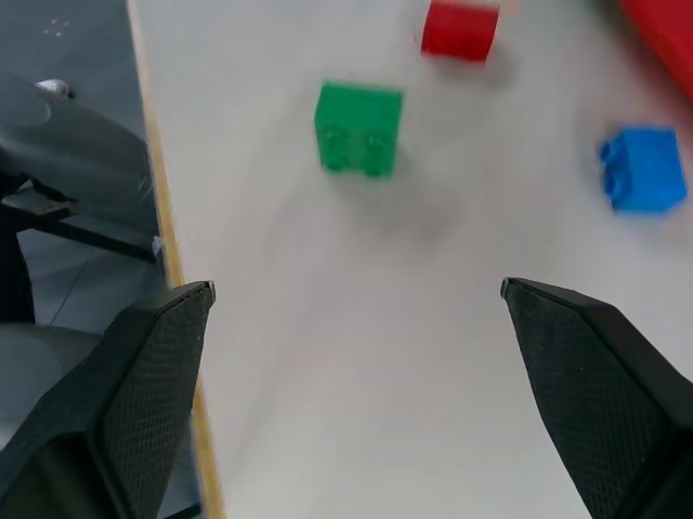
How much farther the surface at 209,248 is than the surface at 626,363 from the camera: 5 inches.
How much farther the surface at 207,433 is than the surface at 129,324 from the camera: 4 inches.
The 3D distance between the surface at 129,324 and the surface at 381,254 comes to 5 inches.
